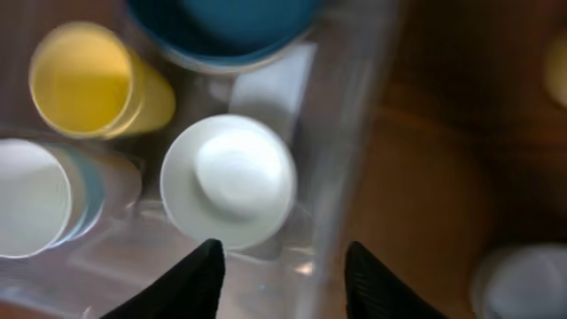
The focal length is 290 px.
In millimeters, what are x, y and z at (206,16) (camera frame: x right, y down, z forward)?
(-74, -142, 286)

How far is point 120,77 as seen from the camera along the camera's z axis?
0.801 ft

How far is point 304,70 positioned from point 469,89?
0.180 meters

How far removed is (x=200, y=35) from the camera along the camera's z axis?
0.926 feet

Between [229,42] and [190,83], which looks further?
[190,83]

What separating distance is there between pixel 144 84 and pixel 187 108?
0.088 meters

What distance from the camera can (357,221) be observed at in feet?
1.027

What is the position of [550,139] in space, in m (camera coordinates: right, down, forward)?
(0.291, -0.020, 0.307)

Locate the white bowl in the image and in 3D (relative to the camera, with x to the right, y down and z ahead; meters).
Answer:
(229, 180), at (-0.052, 0.022, 0.287)

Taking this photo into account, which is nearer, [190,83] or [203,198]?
[203,198]

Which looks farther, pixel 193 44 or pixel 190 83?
pixel 190 83

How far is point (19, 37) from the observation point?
32.1 centimetres

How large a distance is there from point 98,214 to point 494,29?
1.402ft

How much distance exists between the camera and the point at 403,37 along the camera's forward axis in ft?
1.022

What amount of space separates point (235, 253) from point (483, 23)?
370mm

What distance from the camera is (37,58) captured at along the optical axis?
0.203 metres

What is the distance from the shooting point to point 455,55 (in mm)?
310

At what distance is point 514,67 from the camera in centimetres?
30.9
